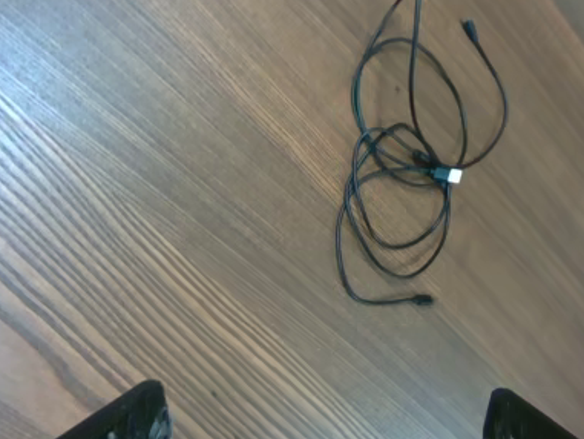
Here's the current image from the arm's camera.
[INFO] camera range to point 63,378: 36 centimeters.
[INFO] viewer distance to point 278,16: 44 centimeters.
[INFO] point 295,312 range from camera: 42 centimeters.
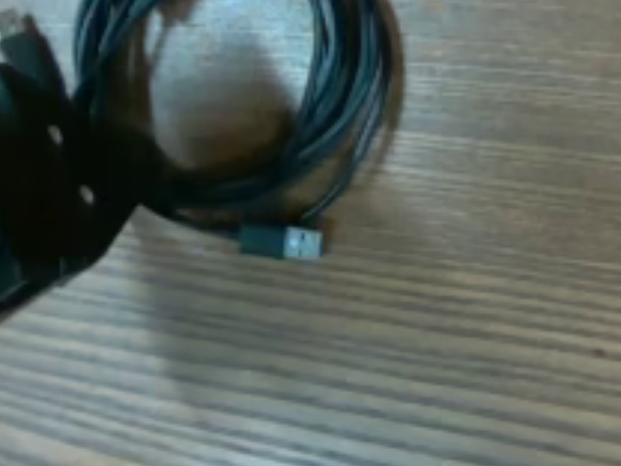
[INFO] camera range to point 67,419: 42 centimeters.
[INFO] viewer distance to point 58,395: 42 centimeters.
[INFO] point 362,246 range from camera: 35 centimeters.
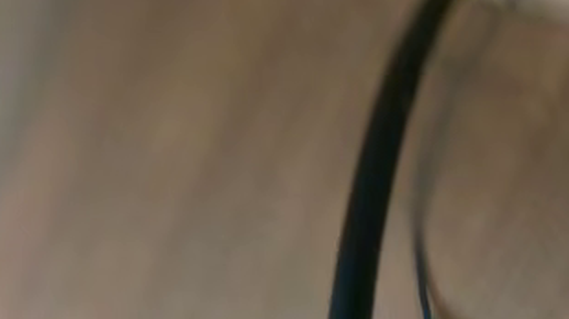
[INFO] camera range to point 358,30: 34 centimeters.
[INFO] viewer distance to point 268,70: 38 centimeters.
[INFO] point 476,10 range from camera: 30 centimeters.
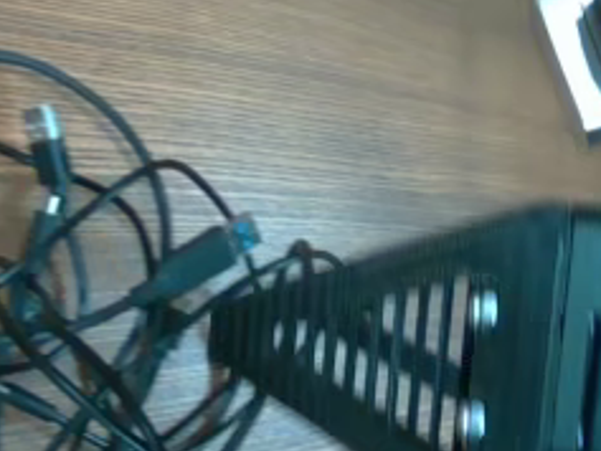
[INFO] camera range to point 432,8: 47 centimeters.
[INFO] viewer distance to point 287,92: 39 centimeters.
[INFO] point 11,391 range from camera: 29 centimeters.
